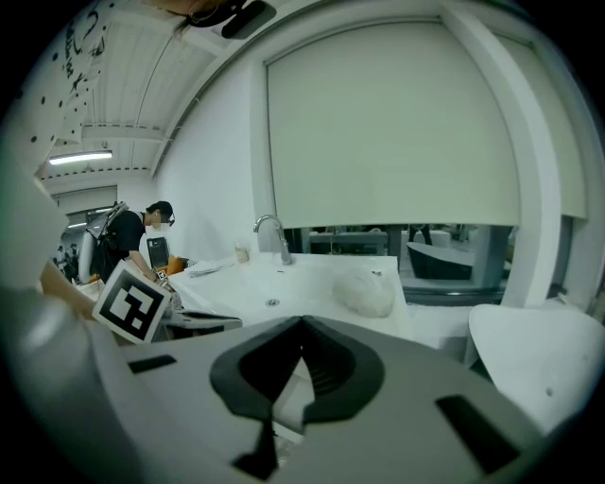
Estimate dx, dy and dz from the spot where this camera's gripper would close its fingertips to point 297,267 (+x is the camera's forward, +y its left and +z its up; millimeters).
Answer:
(544, 22, -75)

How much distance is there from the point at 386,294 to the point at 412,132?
74.4 centimetres

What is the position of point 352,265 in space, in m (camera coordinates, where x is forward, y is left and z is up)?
(0.561, -0.199, -0.102)

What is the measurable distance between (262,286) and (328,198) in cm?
58.0

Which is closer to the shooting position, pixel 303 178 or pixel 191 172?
pixel 303 178

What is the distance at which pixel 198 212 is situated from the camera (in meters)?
1.202

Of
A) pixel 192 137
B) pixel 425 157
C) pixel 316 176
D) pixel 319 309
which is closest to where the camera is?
pixel 319 309

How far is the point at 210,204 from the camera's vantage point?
106.7cm

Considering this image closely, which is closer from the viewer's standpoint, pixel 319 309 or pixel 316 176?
pixel 319 309

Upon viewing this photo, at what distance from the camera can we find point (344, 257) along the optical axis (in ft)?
2.019

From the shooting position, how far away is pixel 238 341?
0.210ft

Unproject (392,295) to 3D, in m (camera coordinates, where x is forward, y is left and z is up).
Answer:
(0.307, -0.222, -0.137)

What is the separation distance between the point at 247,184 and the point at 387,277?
0.880 meters

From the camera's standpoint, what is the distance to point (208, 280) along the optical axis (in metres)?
0.632

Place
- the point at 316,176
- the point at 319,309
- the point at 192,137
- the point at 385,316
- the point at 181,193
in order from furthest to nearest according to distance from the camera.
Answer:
the point at 181,193, the point at 192,137, the point at 316,176, the point at 319,309, the point at 385,316

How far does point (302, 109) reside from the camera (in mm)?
715

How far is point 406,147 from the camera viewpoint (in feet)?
1.697

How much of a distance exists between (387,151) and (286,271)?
29.94 inches

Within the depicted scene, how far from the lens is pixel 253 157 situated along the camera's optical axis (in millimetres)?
794

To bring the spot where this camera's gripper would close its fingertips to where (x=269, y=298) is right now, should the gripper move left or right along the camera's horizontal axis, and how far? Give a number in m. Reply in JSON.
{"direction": "left", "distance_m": 0.128}

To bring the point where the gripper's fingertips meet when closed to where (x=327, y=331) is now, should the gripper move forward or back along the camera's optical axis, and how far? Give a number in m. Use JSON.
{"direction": "back", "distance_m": 0.028}

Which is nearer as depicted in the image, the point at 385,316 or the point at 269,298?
the point at 385,316

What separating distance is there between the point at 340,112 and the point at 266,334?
0.970 meters

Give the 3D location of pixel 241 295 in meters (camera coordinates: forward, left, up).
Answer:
(0.572, 0.272, -0.242)

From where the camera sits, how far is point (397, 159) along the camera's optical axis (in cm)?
55.5

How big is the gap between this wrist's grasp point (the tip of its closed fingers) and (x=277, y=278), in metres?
0.555

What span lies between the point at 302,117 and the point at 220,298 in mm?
1095
